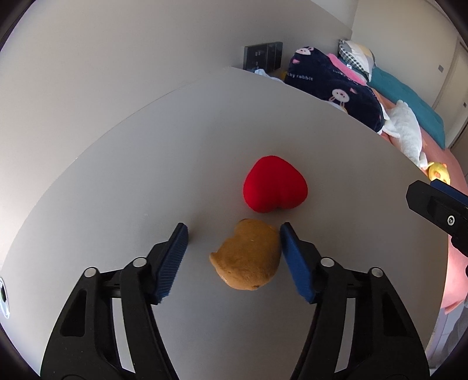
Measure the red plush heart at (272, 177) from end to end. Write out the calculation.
Actual span ~ 4.2 cm
Edges: (269, 155), (278, 209)
Span in pixels = sqrt((278 - 269)**2 + (209 - 155)**2) = 55 px
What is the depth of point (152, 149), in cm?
16.7
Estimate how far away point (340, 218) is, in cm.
13.5
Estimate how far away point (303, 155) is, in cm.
17.2
